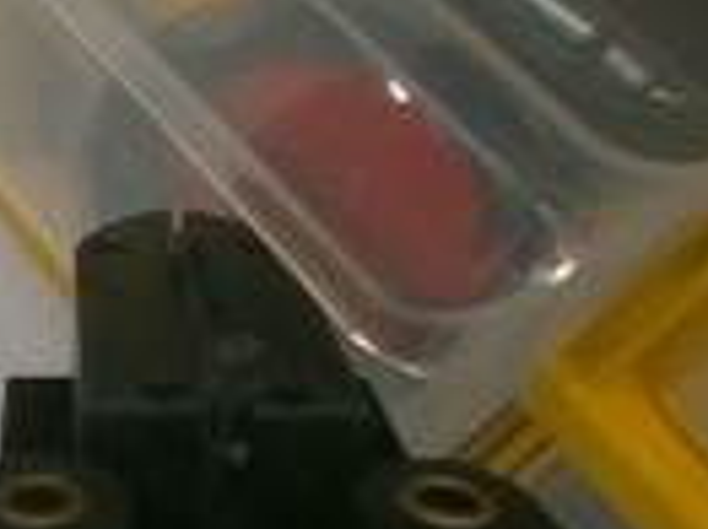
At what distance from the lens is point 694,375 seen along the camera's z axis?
0.15 metres

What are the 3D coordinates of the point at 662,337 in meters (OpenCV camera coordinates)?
(0.033, 0.008, 0.146)

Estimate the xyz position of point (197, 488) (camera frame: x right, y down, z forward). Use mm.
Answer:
(-11, 16, 84)

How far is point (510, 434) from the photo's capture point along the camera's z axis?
17.1 cm

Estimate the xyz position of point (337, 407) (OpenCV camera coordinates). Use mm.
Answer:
(-1, 10, 84)

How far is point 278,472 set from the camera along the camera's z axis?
0.272 ft

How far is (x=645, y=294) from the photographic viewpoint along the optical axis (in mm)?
142

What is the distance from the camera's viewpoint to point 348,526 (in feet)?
0.25

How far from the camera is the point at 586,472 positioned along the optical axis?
0.16 m

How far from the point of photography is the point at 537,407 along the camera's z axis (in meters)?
0.16

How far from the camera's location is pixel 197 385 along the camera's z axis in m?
0.09

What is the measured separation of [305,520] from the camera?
8.4 centimetres
